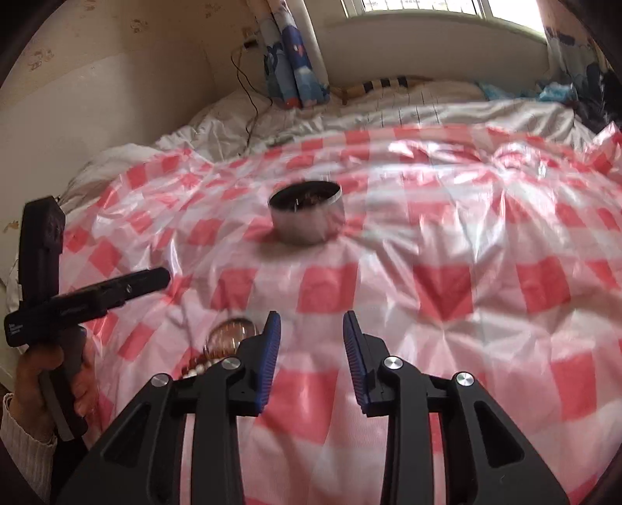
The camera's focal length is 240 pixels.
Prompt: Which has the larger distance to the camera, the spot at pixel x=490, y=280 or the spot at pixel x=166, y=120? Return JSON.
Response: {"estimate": "spot at pixel x=166, y=120"}

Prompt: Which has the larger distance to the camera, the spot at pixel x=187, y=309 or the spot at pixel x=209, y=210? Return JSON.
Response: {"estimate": "spot at pixel x=209, y=210"}

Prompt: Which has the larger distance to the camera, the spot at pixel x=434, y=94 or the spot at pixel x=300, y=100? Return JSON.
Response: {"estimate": "spot at pixel x=300, y=100"}

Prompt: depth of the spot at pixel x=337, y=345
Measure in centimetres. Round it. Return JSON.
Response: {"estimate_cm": 18}

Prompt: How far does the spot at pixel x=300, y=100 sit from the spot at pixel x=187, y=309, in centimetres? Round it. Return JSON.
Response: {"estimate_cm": 86}

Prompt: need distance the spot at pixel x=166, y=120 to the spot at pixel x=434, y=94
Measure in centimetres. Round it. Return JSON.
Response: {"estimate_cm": 108}

